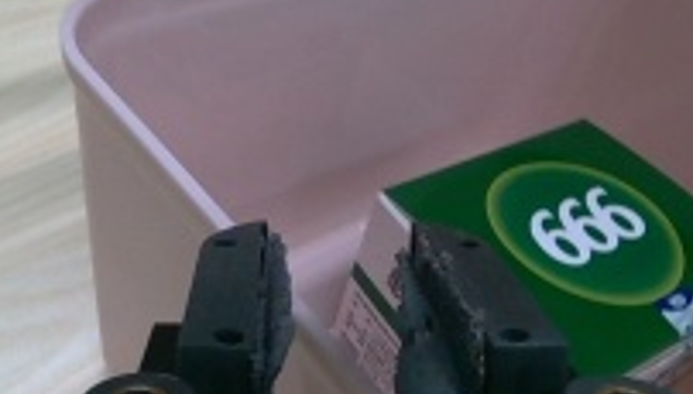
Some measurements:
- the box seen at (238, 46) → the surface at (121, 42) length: 0.04 m.
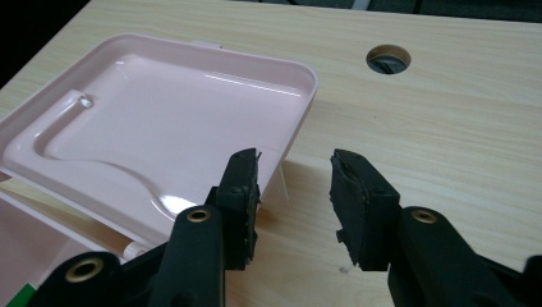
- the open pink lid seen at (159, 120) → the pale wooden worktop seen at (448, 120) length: 0.27 m.
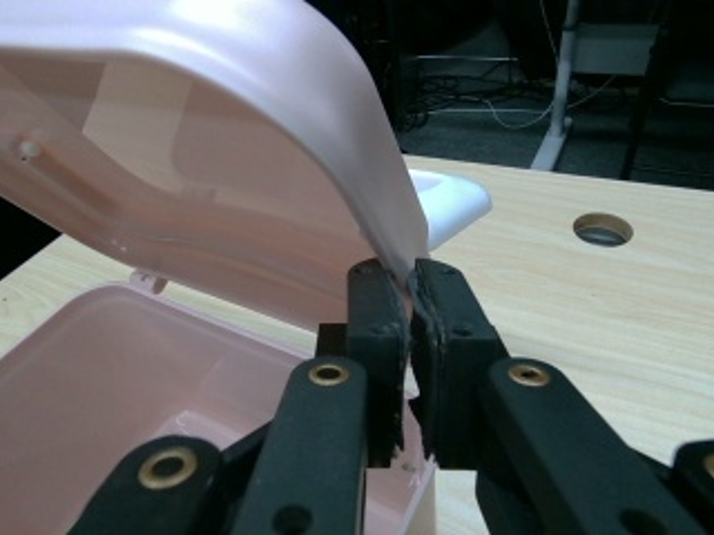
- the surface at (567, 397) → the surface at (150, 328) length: 0.26 m.
